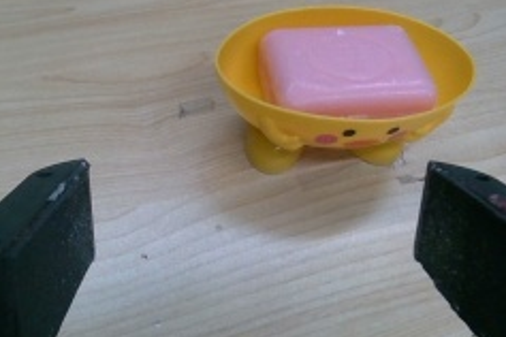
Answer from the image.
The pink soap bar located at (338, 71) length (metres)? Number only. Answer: 0.08
